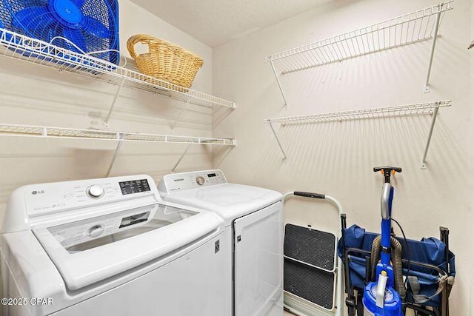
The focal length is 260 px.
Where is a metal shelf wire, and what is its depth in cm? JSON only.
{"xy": [363, 116], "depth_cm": 138.1}
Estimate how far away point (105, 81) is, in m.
1.380
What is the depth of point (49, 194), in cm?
99.6
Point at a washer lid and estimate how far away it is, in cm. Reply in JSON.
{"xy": [121, 240], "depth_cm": 80.2}
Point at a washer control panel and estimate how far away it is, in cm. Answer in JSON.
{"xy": [84, 193], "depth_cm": 108.2}
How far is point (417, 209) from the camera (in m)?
1.250
